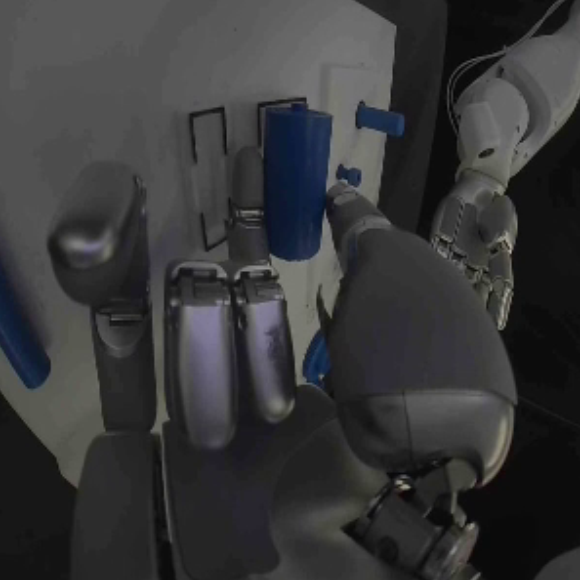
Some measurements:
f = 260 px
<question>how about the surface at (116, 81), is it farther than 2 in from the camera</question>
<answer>Yes.</answer>
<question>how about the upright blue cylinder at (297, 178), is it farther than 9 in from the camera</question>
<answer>No.</answer>
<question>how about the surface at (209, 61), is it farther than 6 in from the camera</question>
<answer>No.</answer>
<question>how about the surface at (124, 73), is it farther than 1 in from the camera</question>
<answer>Yes.</answer>
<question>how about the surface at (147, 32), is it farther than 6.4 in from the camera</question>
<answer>No.</answer>
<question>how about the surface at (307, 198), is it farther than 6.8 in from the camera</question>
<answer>No.</answer>
